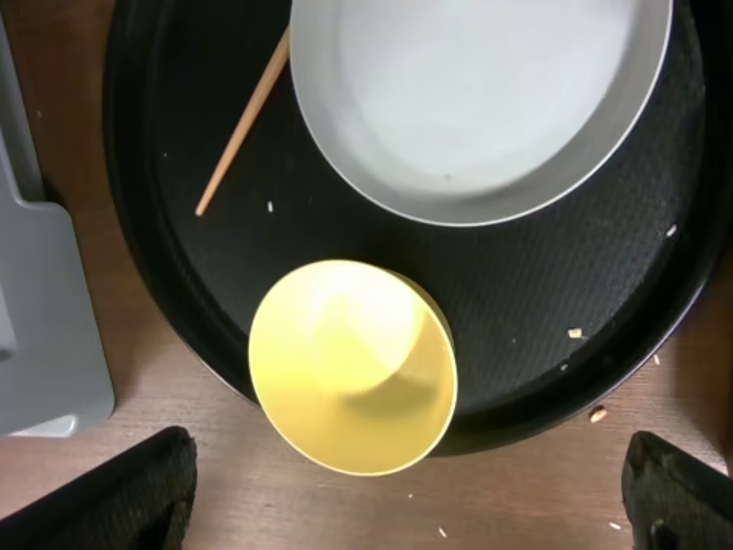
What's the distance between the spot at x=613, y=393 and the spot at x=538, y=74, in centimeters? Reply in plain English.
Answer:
approx 17.7 centimetres
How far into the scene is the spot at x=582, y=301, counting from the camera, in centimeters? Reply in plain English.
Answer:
About 25.9 centimetres from the camera.
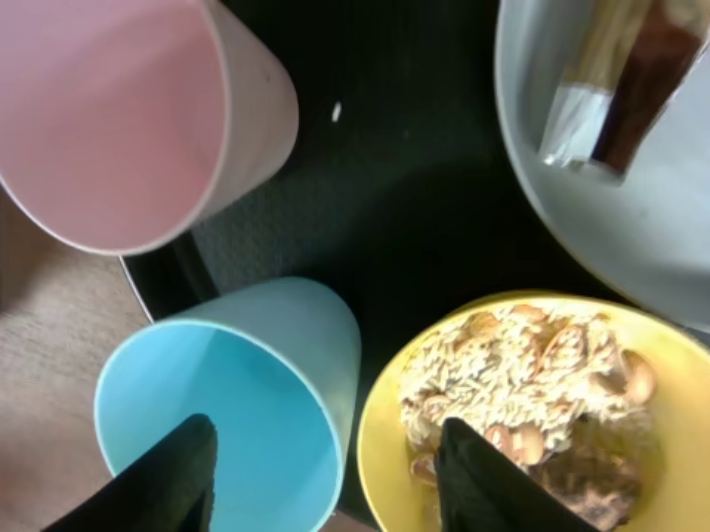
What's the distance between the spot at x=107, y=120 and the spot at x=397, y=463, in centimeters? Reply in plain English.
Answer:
approx 16.1 centimetres
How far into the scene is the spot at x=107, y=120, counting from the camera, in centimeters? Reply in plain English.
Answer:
About 14.6 centimetres from the camera.
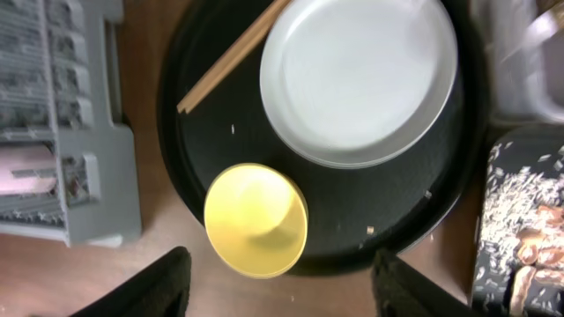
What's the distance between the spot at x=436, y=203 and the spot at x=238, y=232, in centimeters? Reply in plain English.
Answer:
approx 21.6 centimetres
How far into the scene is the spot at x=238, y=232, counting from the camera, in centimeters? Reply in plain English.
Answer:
About 34.2 centimetres from the camera.
